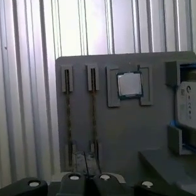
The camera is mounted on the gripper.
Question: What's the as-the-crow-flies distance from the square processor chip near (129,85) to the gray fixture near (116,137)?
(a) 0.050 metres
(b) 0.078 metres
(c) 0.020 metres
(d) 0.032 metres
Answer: b

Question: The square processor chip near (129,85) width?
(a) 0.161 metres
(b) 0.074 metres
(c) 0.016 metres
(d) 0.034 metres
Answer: d

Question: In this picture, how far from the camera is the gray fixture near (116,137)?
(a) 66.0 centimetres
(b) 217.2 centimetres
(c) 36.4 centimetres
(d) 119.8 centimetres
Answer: c

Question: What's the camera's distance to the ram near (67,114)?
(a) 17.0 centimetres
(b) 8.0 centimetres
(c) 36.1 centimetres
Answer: c

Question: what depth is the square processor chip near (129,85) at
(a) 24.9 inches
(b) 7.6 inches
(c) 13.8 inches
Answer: c

